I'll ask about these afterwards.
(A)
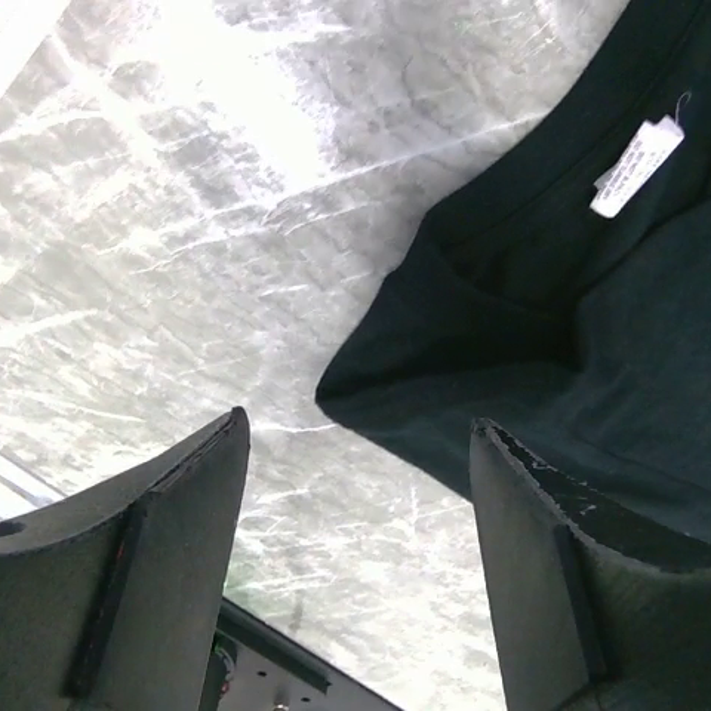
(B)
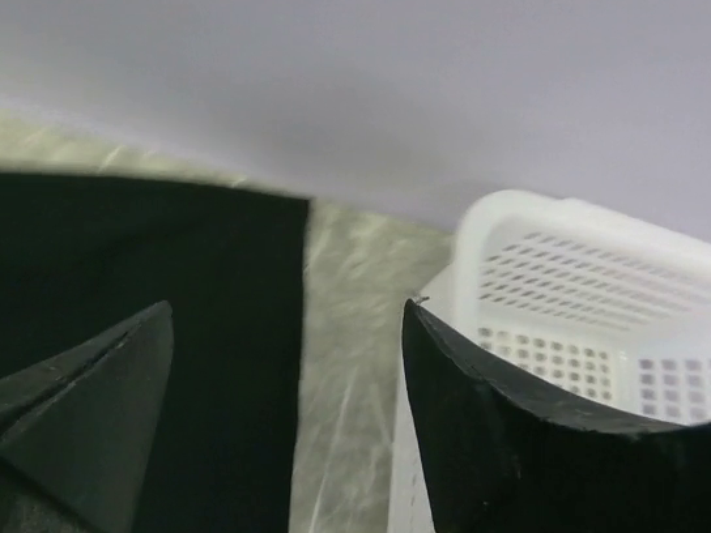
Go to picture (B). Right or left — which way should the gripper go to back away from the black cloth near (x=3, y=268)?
Right.
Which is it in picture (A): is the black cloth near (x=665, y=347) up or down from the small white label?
Down.
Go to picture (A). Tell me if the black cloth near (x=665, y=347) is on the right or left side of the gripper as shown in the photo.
Right.
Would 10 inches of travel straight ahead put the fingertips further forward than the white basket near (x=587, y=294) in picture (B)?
Yes.
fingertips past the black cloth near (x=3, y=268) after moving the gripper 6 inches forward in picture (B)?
Yes.
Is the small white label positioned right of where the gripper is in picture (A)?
Yes.
